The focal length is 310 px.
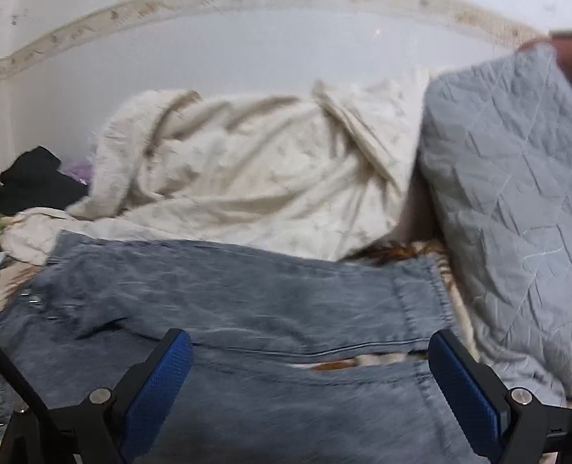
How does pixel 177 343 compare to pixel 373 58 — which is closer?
pixel 177 343

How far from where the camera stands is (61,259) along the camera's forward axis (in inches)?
16.32

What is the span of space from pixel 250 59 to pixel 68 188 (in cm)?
56.6

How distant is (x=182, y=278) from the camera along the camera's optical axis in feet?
1.366

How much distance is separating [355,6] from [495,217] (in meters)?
0.657

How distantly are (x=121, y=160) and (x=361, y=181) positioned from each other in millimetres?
446

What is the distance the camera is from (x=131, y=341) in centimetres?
31.6

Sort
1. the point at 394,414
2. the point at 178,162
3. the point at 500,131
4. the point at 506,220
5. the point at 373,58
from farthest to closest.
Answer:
1. the point at 373,58
2. the point at 178,162
3. the point at 500,131
4. the point at 506,220
5. the point at 394,414

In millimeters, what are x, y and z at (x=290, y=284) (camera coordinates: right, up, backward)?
(6, -73, -425)

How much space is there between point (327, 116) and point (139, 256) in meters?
0.412

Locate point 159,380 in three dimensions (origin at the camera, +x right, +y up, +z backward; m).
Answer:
(-0.041, -0.046, -0.083)

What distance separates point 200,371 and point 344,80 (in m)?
0.747

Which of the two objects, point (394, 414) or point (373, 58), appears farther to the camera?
point (373, 58)

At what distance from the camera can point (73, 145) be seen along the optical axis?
0.886m

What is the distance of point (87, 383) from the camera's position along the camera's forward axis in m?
0.246

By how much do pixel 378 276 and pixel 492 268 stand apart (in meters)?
0.173

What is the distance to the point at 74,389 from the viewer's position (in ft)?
0.767

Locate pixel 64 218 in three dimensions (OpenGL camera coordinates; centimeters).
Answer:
(-47.4, 3.5, -53.2)

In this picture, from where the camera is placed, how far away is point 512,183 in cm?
35.4

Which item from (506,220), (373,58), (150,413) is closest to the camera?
(150,413)

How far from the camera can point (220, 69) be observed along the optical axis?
2.475ft

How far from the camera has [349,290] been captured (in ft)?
1.350

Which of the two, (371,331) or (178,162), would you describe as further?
(178,162)
